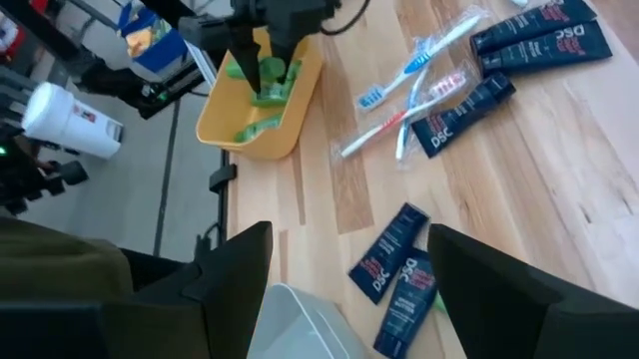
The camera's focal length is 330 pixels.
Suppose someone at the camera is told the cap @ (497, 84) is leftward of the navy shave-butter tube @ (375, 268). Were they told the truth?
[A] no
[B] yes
A
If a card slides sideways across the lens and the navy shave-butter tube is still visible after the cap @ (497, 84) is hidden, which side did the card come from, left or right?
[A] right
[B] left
A
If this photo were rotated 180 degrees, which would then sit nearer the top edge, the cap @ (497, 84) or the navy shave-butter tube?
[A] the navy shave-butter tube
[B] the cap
A
